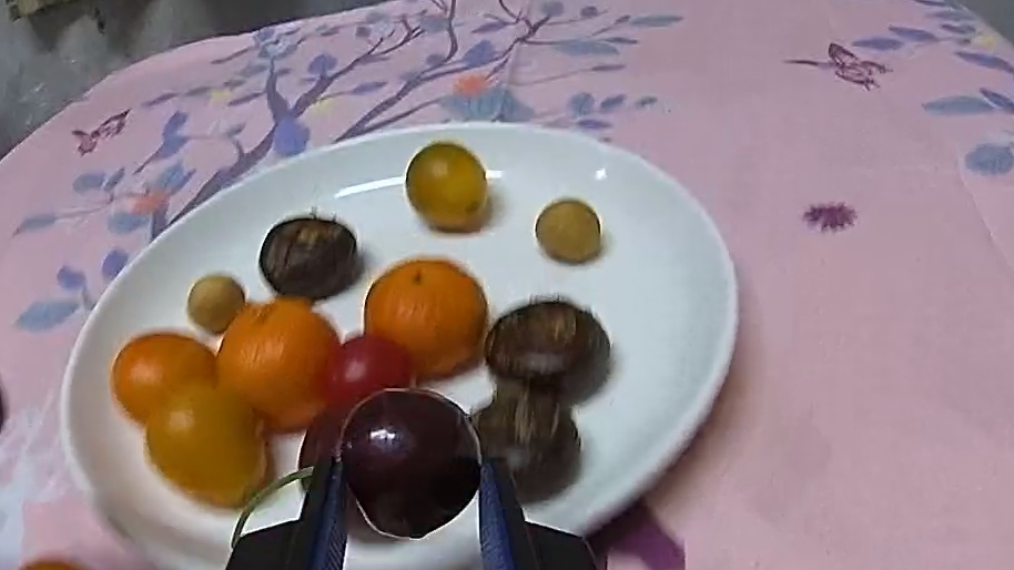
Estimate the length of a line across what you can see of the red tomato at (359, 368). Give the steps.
Real size ≈ 2.8 cm
Edge pixels: (323, 383), (406, 351)
Apparent size = √((406 − 323)² + (383 − 351)²) = 89 px
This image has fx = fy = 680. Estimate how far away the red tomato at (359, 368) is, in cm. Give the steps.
Distance from the camera = focal length × real size / apparent size = 680 × 2.8 / 89 = 21.4 cm
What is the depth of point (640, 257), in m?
0.26
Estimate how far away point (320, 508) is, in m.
0.10
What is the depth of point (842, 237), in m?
0.25
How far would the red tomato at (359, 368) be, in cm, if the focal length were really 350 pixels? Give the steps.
Distance from the camera = focal length × real size / apparent size = 350 × 2.8 / 89 = 11.0 cm
